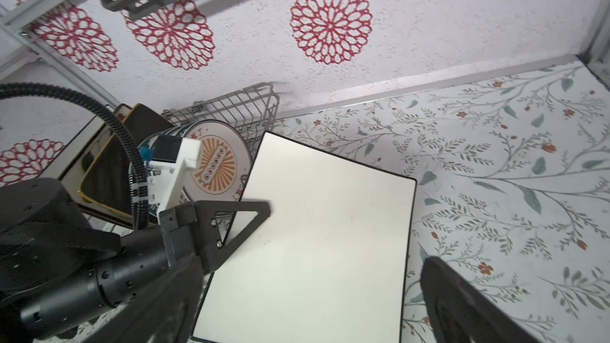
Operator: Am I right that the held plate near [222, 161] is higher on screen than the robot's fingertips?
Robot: yes
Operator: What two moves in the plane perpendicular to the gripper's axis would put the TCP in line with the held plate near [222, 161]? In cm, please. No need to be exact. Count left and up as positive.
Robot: (+18, -17)
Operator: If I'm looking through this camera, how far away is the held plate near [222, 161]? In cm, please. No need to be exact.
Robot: 48
